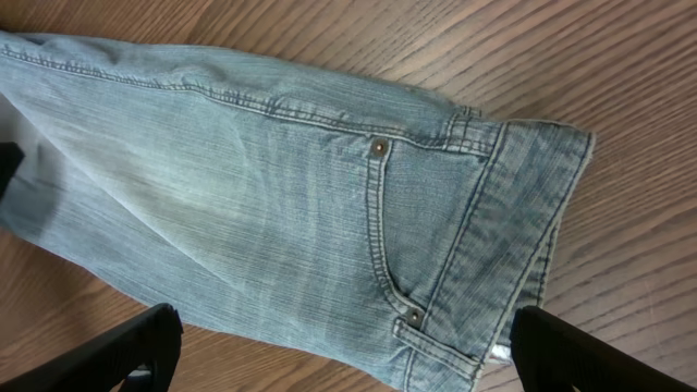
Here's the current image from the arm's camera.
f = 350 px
closer to viewer the point at (224, 206) vs the point at (683, 276) = The point at (683, 276).
